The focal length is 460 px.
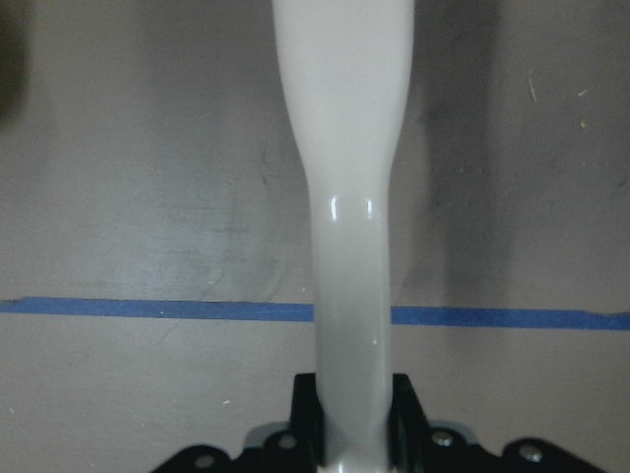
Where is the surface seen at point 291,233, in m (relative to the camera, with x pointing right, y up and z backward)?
(-0.012, 0.002, -0.221)

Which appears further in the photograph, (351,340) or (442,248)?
(442,248)

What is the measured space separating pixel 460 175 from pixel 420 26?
6.6 cm

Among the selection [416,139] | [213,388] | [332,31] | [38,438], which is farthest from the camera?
[38,438]

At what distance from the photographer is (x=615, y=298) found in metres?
0.215

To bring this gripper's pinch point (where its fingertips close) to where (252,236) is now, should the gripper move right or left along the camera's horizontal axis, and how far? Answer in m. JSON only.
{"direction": "left", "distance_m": 0.043}

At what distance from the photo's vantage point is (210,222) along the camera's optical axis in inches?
8.79

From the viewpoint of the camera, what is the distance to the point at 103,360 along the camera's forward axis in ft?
0.824

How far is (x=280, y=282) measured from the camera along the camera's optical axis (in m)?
0.229

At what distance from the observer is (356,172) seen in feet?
0.415

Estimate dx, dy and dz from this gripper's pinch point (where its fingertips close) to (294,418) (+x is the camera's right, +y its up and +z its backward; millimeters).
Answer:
(-18, 8, 33)

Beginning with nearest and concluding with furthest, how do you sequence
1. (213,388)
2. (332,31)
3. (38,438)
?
1. (332,31)
2. (213,388)
3. (38,438)

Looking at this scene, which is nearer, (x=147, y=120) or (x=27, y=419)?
(x=147, y=120)

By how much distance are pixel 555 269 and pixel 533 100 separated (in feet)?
0.258

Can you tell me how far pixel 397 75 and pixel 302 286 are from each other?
126 mm

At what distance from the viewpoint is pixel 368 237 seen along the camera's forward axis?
12.9 cm

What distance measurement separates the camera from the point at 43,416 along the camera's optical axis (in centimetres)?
26.6

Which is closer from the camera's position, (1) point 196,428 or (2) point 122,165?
(2) point 122,165

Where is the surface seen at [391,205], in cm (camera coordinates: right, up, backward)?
(3.5, 1.5, -21.3)

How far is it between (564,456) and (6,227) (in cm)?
25.9

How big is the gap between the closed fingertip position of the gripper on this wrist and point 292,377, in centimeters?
8.8

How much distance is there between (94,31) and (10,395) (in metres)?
0.209

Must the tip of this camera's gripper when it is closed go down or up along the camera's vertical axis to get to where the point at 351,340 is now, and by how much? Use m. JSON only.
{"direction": "up", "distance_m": 0.029}

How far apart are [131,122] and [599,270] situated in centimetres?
22.9

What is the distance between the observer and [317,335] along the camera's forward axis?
134mm

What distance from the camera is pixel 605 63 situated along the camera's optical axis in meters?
0.188

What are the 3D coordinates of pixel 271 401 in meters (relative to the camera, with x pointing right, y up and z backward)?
(-0.024, -0.089, -0.248)
